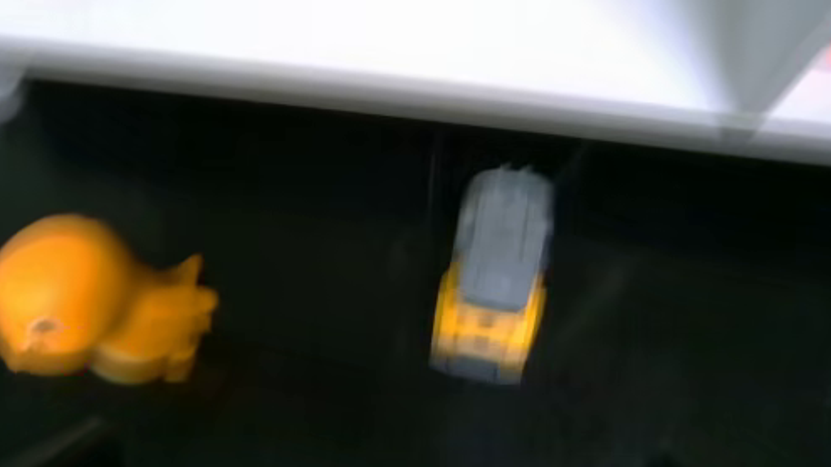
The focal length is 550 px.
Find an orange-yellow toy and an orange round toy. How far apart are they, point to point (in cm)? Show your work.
Orange-yellow toy: at (84, 311), depth ≈ 26.3 cm
Orange round toy: at (61, 271), depth ≈ 25.9 cm
Gap in the image plane ≈ 2.2 cm
Depth gap = 26.3 − 25.9 = 0.4 cm
Distance = √(gap in the image plane² + depth gap²) = √(2.2² + 0.4²) = 2.2 cm
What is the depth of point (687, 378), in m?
0.329
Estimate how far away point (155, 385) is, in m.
0.360
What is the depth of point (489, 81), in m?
0.306
